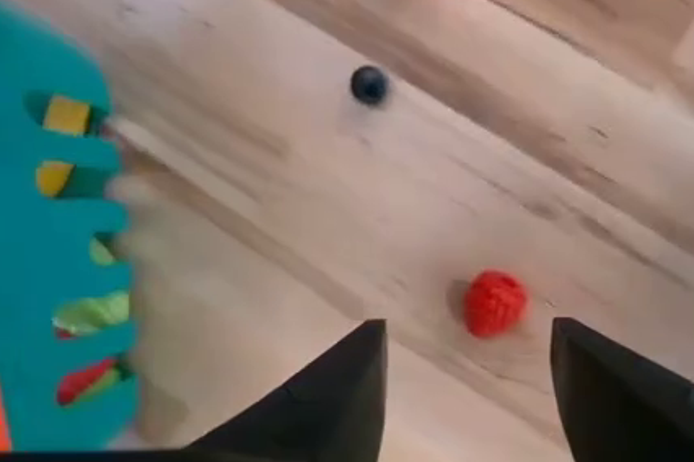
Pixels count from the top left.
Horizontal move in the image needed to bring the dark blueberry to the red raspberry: right.
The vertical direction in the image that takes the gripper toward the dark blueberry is up.
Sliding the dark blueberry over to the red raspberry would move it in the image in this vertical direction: down.
